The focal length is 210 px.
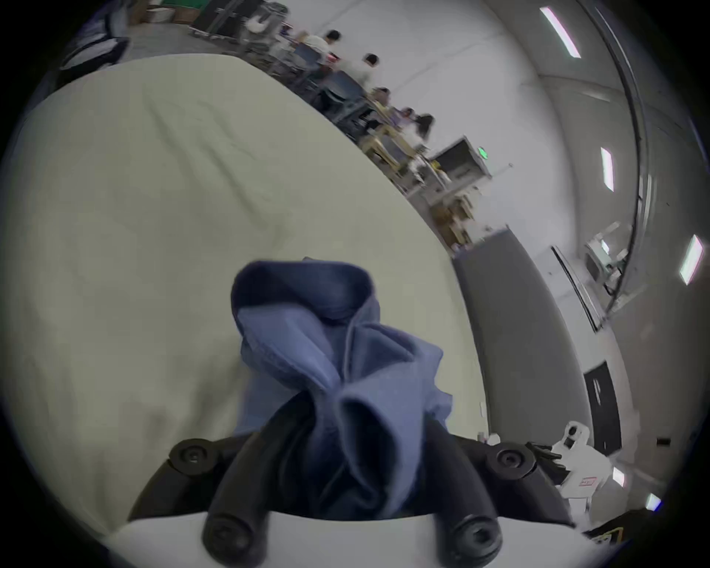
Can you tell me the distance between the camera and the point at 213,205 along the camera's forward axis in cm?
25.4

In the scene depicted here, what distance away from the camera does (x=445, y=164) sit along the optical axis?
553.0 cm

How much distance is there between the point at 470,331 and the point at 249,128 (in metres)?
1.298

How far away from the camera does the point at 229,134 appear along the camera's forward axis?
1.076ft

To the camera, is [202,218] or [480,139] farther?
[480,139]

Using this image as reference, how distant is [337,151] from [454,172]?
6.881 m

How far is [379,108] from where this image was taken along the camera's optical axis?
2.401 metres

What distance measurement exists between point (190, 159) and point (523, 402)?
4.382 feet

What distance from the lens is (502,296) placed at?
1.009m

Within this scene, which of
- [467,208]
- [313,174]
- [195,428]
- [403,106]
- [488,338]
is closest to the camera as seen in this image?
[195,428]

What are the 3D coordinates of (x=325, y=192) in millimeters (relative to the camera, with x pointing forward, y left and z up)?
(509, 79, 242)

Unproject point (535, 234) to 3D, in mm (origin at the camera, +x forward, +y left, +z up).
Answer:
(6228, -7206, 2034)

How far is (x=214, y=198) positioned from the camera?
259mm

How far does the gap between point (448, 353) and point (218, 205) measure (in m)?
0.764

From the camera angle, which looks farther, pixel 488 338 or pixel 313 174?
pixel 488 338

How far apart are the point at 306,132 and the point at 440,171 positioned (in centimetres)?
286.6

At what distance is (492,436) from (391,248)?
0.928 m

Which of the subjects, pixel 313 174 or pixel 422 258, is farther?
pixel 422 258

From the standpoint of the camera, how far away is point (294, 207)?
1.292ft

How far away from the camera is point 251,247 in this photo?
28.1 cm

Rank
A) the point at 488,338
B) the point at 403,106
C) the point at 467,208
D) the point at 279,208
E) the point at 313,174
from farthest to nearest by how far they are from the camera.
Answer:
the point at 467,208 → the point at 403,106 → the point at 488,338 → the point at 313,174 → the point at 279,208

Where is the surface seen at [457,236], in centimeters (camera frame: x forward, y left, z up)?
(509.9, -273.5, 129.8)

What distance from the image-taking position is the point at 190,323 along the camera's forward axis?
18.0 centimetres
